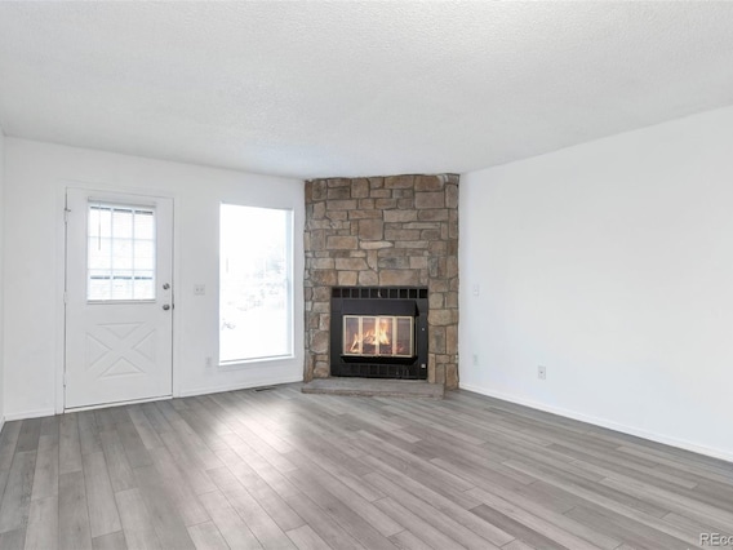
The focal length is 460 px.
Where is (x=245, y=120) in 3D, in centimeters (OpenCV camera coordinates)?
(-90, -115, 341)

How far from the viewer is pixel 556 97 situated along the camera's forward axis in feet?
9.71

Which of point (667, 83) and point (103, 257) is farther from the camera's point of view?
point (103, 257)

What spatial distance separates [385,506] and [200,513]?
0.96 meters

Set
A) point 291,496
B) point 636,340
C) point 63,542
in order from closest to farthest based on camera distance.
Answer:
1. point 63,542
2. point 291,496
3. point 636,340

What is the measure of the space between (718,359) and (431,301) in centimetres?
262

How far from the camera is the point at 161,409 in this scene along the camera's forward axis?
4.22 meters

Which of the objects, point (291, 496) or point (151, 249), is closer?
point (291, 496)

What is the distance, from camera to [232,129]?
11.9ft

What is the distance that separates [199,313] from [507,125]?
349cm

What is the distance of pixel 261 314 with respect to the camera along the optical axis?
527cm

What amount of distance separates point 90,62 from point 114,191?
81.0 inches

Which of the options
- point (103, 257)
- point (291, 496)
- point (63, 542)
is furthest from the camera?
point (103, 257)

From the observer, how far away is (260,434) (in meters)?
3.57

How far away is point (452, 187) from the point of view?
508 cm

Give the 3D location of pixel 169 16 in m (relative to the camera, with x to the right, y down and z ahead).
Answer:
(-0.89, -1.17, 2.07)

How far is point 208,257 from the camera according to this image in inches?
191

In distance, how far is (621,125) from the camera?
3495 millimetres

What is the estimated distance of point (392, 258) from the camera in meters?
5.18

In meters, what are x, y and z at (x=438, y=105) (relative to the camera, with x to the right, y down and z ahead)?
(0.48, -1.15, 3.08)

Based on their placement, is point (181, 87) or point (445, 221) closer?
point (181, 87)

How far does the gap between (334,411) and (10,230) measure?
10.5 ft

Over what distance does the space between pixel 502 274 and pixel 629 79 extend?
232cm
